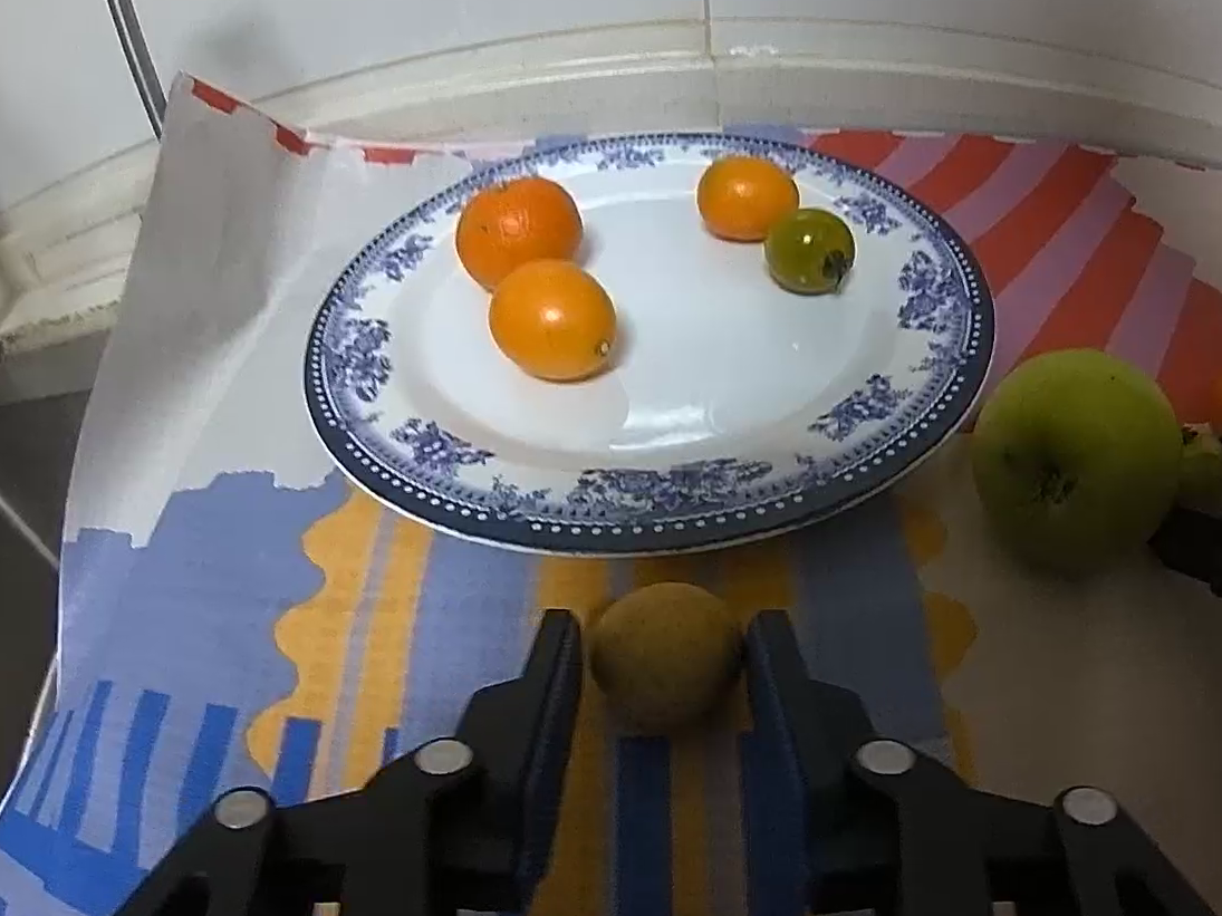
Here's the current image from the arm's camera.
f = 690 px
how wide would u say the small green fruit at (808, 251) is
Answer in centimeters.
2.8 cm
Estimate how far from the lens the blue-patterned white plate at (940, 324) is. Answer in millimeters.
185 mm
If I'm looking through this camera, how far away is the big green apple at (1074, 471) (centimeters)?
11.8 cm
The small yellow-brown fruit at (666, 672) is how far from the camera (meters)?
0.115 m
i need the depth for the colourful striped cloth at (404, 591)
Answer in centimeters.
15.1 cm
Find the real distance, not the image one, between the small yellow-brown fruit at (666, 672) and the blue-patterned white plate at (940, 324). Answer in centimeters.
13.1 cm
